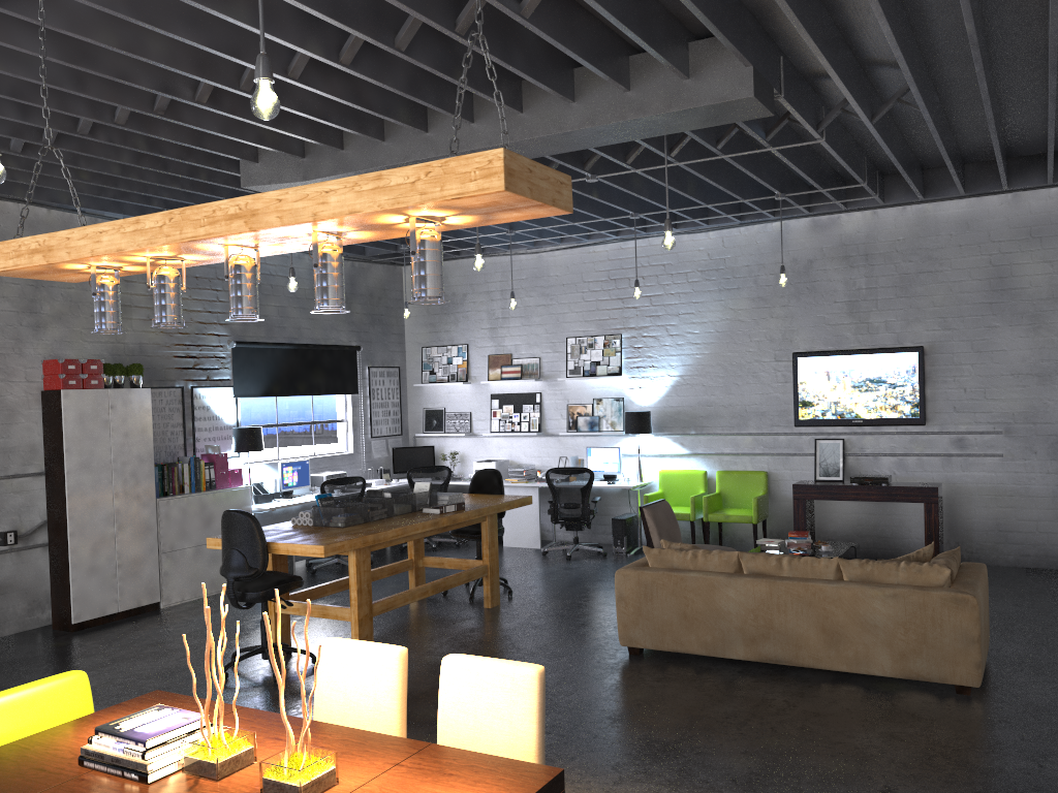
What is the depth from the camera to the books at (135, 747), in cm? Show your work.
Opposite edges: (87, 744), (194, 742)
Actual size across the view ≈ 33.8 cm
Size in the image = √((194 - 87)² + (744 - 742)²) = 107 px
Focal length ≈ 920 px
Depth = focal length · actual size / size in the image = 920 · 33.8 / 107 = 290.6 cm
